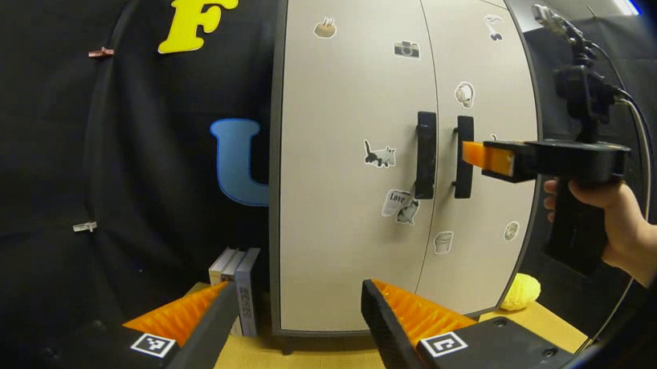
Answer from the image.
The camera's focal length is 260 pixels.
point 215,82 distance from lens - 28.2 in.
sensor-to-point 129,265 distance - 28.8 in.
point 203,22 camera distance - 26.1 in.
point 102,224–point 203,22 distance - 36.8 in.
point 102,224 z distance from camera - 26.0 in.
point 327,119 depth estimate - 14.9 in.
